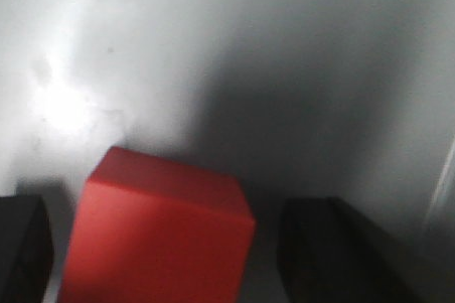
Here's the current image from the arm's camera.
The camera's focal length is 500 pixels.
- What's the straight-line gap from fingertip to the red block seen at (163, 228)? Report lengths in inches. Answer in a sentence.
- The red block seen at (163, 228) sits 0.7 in from the gripper's fingertips.
